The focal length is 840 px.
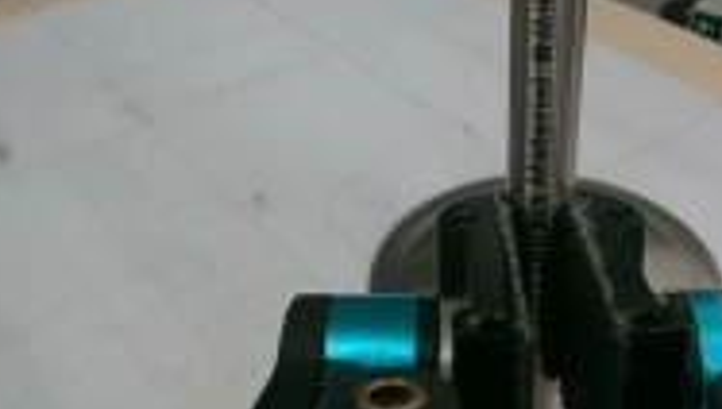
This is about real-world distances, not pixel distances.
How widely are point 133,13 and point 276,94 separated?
170 millimetres

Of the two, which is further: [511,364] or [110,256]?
[110,256]

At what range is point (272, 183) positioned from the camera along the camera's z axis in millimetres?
425

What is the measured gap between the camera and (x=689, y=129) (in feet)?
1.42

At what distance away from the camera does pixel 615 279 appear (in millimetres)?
81

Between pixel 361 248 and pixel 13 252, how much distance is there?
6.28 inches

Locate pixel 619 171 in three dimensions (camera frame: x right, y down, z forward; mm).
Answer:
(129, -16, 407)

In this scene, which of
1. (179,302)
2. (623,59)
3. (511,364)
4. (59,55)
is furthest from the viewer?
(59,55)

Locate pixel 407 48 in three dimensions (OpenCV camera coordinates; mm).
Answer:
(31, -98, 533)

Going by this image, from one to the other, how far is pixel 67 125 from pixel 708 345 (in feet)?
1.51

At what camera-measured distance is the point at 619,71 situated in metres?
0.49

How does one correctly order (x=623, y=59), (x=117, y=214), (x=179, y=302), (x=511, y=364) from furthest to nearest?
(x=623, y=59) > (x=117, y=214) > (x=179, y=302) > (x=511, y=364)

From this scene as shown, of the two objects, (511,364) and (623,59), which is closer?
(511,364)

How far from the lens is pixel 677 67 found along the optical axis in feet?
1.65

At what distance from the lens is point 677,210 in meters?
0.38

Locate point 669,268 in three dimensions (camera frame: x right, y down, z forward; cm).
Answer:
(12.9, 2.7, 33.9)

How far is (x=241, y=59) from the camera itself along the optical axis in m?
0.54

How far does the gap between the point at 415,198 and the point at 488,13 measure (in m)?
0.21

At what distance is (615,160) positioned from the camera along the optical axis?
41.5cm

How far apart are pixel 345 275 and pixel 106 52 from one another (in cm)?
28.1

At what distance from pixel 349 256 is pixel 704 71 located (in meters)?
0.28

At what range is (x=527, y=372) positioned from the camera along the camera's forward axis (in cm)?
7.9

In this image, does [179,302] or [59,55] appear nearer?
[179,302]
